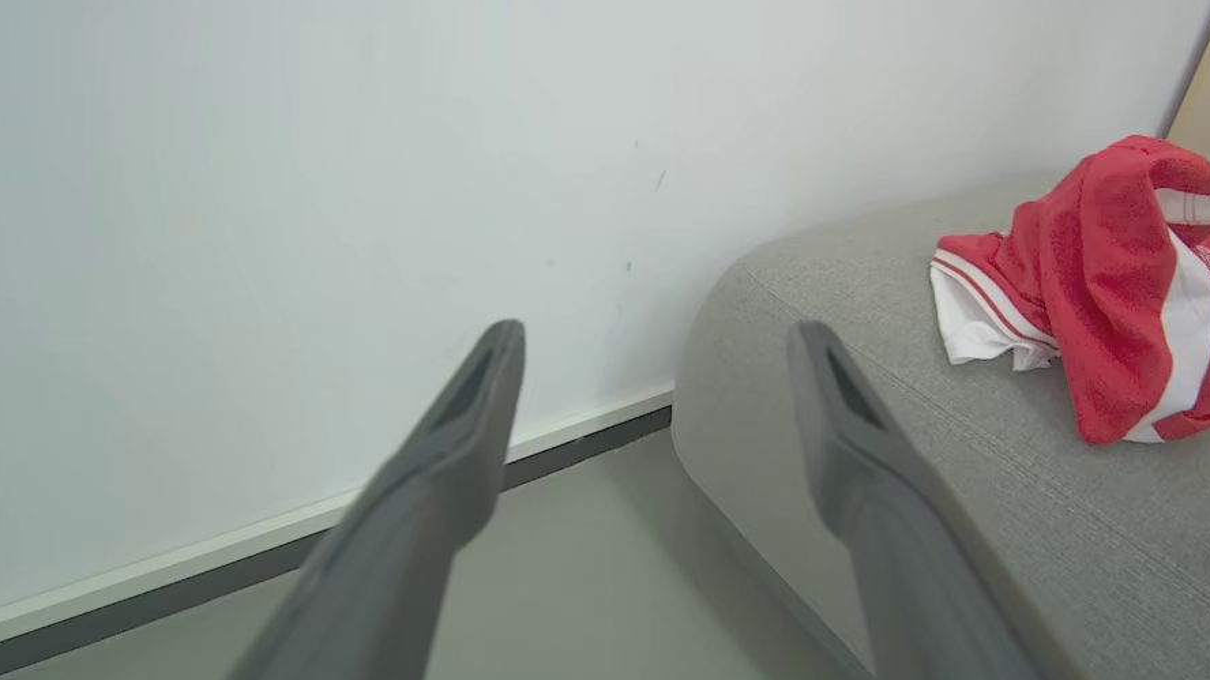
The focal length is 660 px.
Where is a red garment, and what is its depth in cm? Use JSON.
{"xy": [1118, 285], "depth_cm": 39.7}
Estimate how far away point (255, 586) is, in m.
0.60
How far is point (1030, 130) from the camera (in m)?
1.03
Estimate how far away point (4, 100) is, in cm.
36.8
